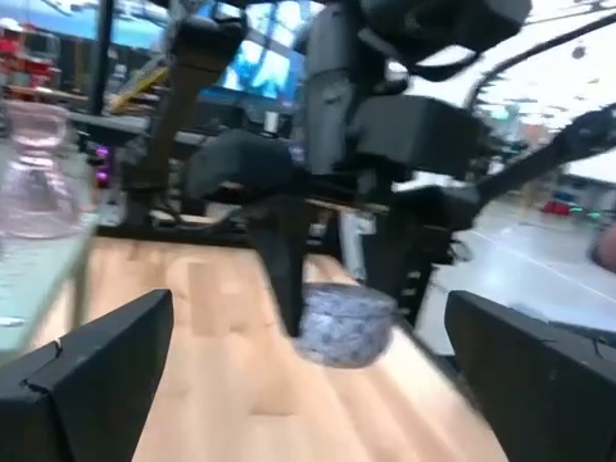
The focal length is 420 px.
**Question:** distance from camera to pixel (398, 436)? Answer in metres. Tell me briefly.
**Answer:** The estimated depth of pixel (398, 436) from the camera is 0.362m.

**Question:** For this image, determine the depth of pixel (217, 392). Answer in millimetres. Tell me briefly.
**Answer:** From the lens, pixel (217, 392) is about 366mm away.

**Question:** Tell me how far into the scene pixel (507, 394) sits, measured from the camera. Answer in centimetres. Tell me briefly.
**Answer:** From the viewpoint of this photo, pixel (507, 394) is 8.7cm away.

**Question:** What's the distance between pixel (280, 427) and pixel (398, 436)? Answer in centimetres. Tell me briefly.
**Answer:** Pixel (398, 436) lies at a distance from pixel (280, 427) of about 10.3cm.

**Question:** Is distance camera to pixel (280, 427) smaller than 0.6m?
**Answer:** Yes

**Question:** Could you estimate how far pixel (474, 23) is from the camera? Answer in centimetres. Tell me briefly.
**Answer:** The estimated depth of pixel (474, 23) from the camera is 21.5cm.

